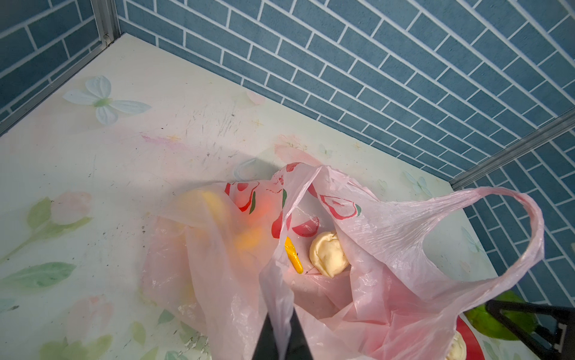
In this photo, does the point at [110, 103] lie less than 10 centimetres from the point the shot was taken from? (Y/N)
N

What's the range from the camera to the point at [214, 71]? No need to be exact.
In this image, the depth of the point at [214, 71] is roughly 55 centimetres.

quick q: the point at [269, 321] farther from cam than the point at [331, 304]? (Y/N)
N

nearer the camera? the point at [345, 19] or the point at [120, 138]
Of the point at [345, 19] and the point at [120, 138], the camera is closer to the point at [120, 138].

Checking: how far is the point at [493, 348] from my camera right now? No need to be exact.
The camera sees the point at [493, 348] at a depth of 43 centimetres.

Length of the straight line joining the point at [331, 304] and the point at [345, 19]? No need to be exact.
The straight-line distance between the point at [331, 304] and the point at [345, 19] is 55 centimetres.

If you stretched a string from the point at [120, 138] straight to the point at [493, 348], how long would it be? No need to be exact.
Measured point to point, the point at [120, 138] and the point at [493, 348] are 83 centimetres apart.

